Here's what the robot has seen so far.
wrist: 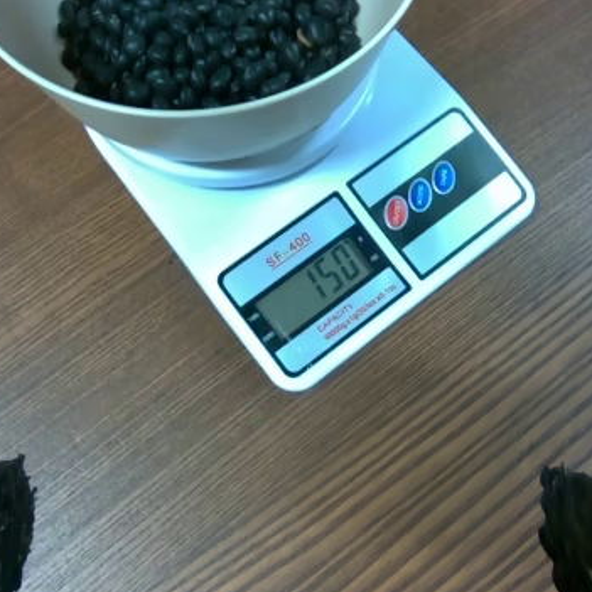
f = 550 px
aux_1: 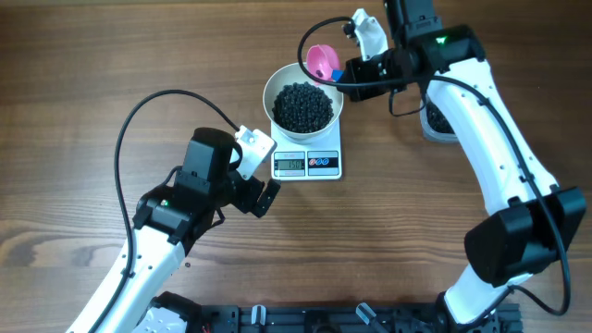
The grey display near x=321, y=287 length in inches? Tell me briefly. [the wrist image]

Maybe 2 in.

